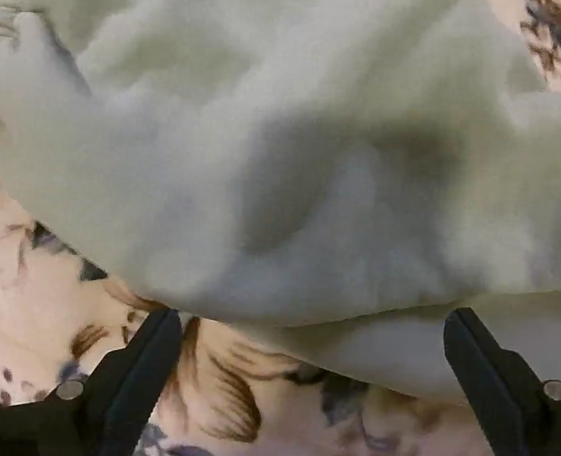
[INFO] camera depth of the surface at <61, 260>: 25cm.
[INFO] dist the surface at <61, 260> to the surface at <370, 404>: 25cm.
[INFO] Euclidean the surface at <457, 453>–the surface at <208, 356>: 23cm.
